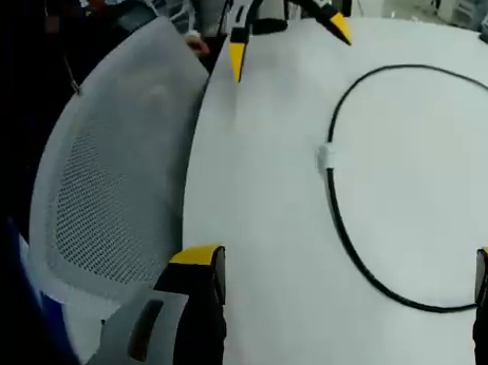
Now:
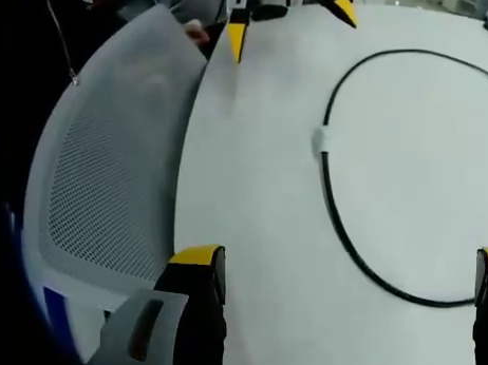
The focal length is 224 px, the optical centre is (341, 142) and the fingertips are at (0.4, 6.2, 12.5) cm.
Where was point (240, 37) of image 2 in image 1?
[240, 56]
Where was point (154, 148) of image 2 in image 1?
[157, 158]
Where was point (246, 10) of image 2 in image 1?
[245, 28]
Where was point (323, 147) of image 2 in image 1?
[328, 163]
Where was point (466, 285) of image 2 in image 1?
[465, 291]
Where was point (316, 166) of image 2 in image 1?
[321, 181]
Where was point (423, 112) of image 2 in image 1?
[422, 126]
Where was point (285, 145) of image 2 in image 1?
[290, 160]
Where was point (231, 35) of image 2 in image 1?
[232, 54]
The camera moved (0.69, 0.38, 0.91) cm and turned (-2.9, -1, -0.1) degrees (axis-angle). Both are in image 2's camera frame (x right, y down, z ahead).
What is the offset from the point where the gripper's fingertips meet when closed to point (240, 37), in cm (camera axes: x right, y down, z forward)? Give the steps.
In image 1: (240, 56)
Lens distortion: too large to triangulate
Depth ≈ 21.6 cm
Right of the camera ≈ -11.5 cm
Down from the camera ≈ -12.0 cm
Offset = (right, down, depth) − fingertips = (-11.5, -12.0, 21.6) − (0.4, 6.2, 12.5) = (-11.9, -18.2, 9.1) cm
Is that point where the fingertips would close? no
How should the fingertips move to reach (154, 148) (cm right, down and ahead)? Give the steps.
In image 1: (157, 158)
Lens distortion: too large to triangulate
Depth ≈ 20.7 cm
Right of the camera ≈ -23.2 cm
Down from the camera ≈ 0.7 cm
Offset = (right, down, depth) − fingertips = (-23.2, 0.7, 20.7) − (0.4, 6.2, 12.5) = (-23.6, -5.5, 8.2) cm
Is that point where the fingertips would close? no
